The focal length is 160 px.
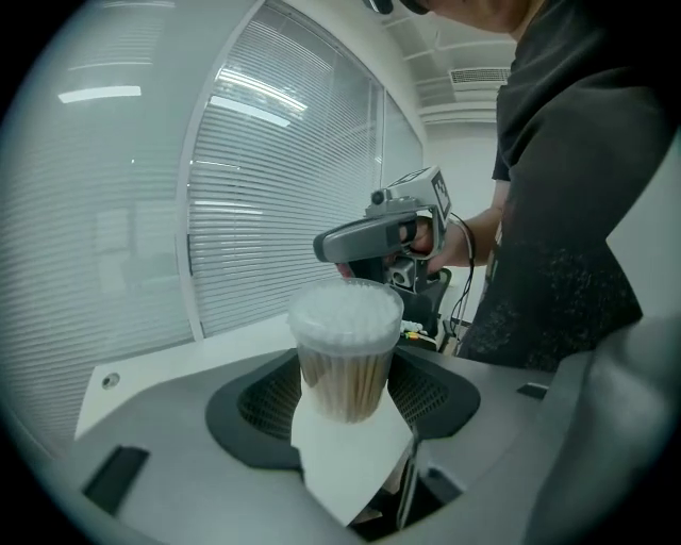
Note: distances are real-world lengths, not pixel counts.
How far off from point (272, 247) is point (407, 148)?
161.1 centimetres

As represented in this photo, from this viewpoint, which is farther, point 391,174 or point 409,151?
point 409,151

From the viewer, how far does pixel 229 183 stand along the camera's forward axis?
0.414 metres

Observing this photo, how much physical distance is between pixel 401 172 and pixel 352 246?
5.013ft

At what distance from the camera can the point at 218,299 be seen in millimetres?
461

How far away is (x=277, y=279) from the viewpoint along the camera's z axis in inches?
24.53

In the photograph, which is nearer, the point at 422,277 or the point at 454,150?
the point at 422,277

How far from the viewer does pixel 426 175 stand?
0.158 m

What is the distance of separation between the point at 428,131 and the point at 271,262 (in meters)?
2.694

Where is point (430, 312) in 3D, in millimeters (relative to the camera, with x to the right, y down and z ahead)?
(690, 322, 1139)

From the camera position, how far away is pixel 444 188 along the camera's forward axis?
17.6cm

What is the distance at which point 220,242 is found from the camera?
1.441 ft

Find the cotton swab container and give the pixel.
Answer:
[343,357]

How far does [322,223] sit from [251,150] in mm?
425

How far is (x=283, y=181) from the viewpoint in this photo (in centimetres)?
55.3

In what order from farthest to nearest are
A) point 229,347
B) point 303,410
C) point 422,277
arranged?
point 229,347, point 303,410, point 422,277

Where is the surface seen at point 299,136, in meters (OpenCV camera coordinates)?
(-0.176, -0.561, 0.543)

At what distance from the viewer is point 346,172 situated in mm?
791
